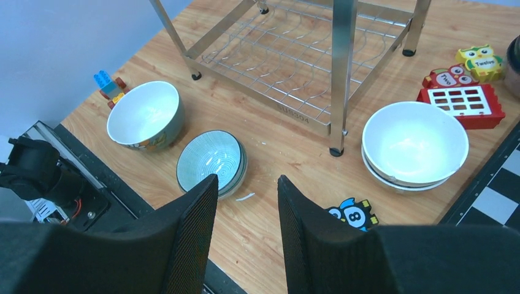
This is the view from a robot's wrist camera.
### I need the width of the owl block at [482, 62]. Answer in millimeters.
around 72 mm

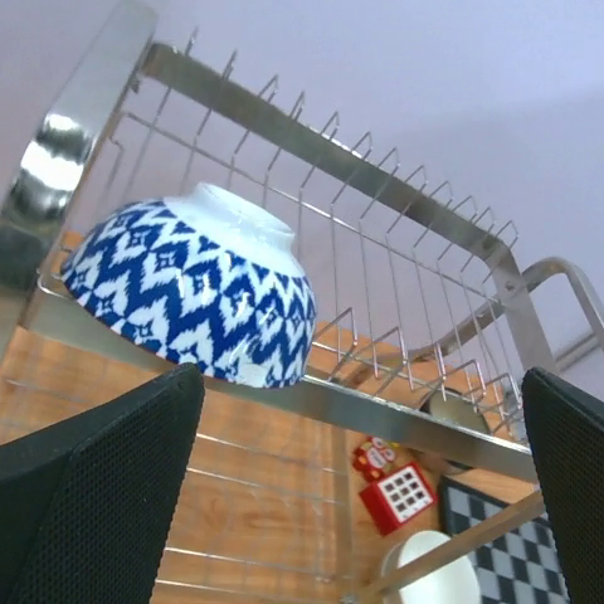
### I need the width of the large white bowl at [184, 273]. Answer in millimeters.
around 99 mm

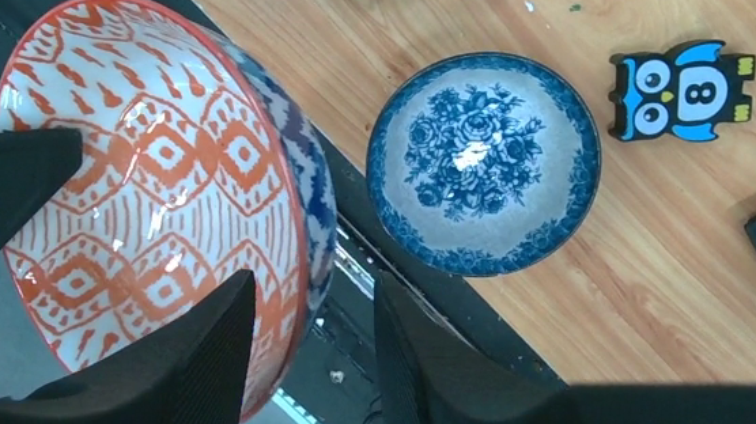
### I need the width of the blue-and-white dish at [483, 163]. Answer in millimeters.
around 118 mm

